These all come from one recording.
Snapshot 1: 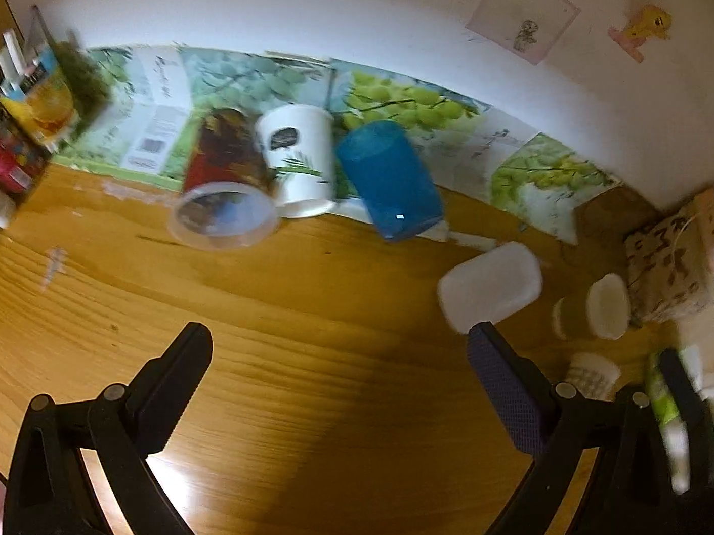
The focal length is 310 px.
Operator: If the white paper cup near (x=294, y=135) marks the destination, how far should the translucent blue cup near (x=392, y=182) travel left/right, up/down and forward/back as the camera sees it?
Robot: left 0.082 m, up 0.038 m and back 0.014 m
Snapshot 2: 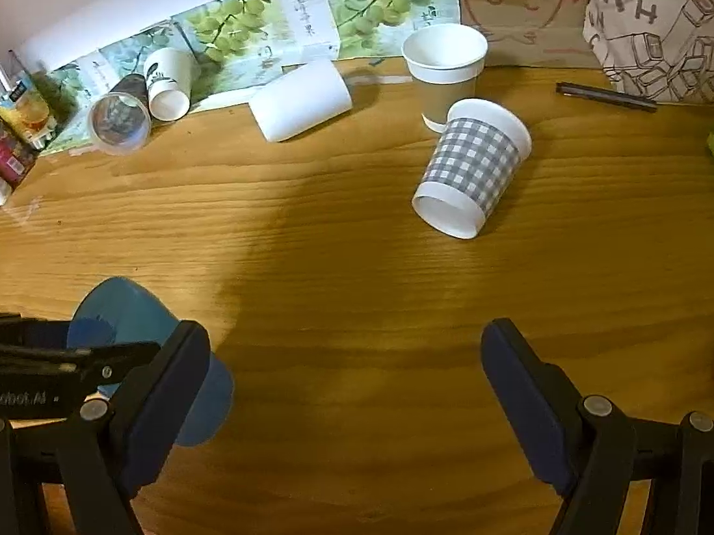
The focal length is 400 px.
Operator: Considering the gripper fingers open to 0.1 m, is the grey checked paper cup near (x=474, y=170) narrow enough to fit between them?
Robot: yes
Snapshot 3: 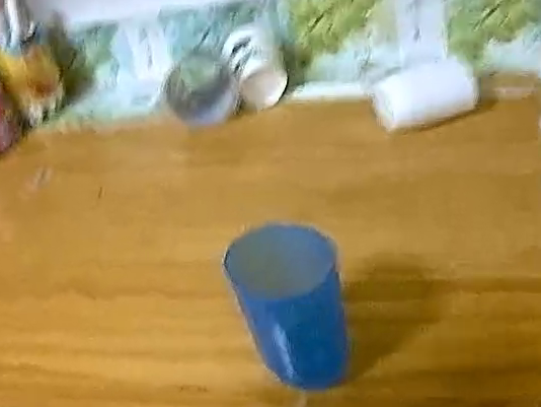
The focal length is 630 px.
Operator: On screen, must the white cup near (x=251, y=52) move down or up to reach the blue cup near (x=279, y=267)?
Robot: down
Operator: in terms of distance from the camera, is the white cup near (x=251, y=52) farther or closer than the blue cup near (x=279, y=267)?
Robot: farther
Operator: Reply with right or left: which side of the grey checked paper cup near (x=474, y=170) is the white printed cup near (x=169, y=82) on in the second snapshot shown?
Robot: left
